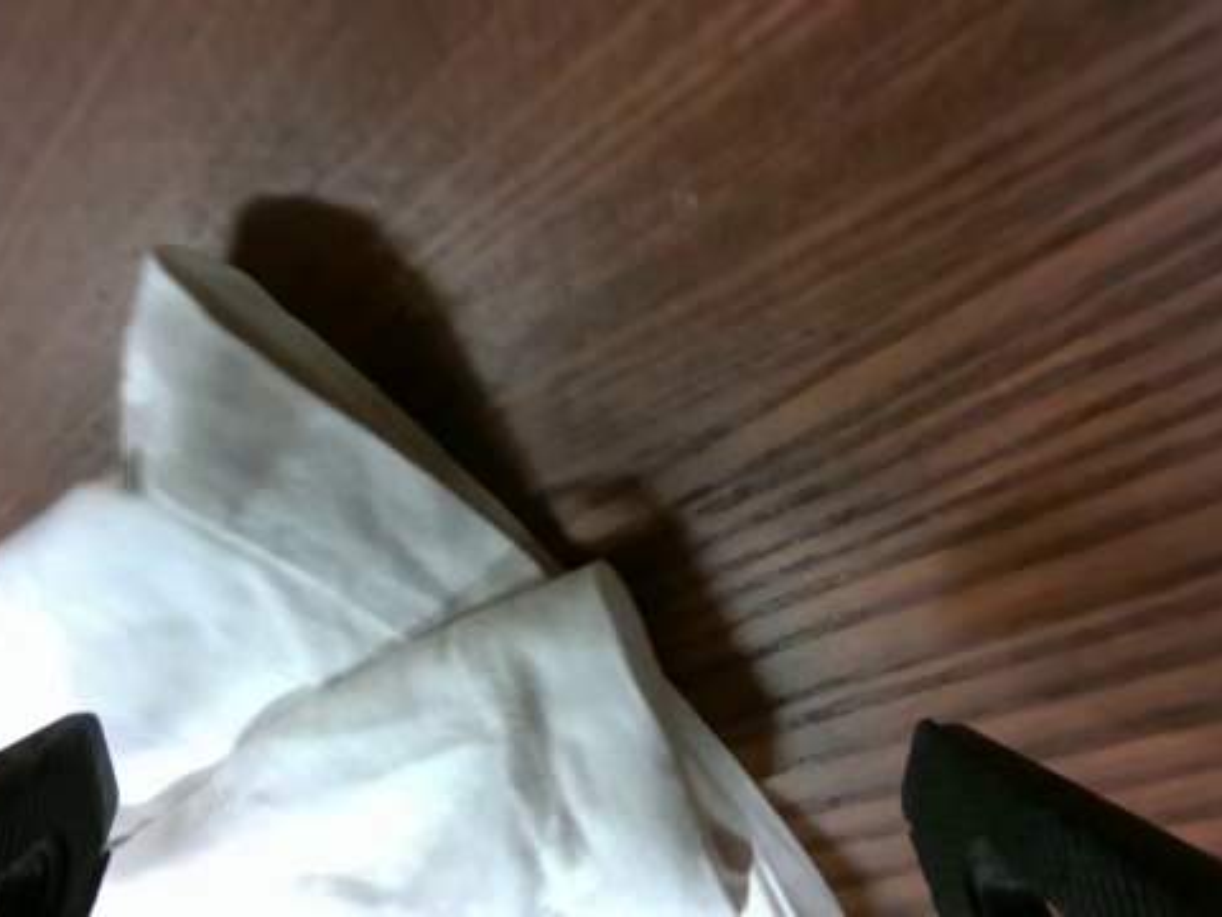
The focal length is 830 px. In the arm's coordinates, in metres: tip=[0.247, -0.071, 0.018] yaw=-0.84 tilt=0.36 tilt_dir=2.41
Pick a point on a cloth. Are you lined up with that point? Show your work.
Cloth: at (408, 737)
Spot straight below the gripper: (577, 655)
Gap right in the picture ≈ -0.024 m
Gap up in the picture ≈ -0.020 m
Picture right, in the arm's axes = (cos(yaw), sin(yaw)) = (cos(-0.84), sin(-0.84)) = (0.667, -0.745)
Picture up, in the arm's axes = (-sin(yaw), cos(yaw)) = (0.745, 0.667)
Move = gap right * picture right + gap up * picture up = -0.024 * (0.667, -0.745) + (-0.020) * (0.745, 0.667) = (-0.031, 0.005) m
New position = tip + move = (0.247, -0.071) + (-0.031, 0.005) = (0.216, -0.066) m
Length of the move = sqrt((-0.031)^2 + 0.005^2) = 0.031 m
Lined up (within 0.02 m)? 0.031 >= 0.02, so no
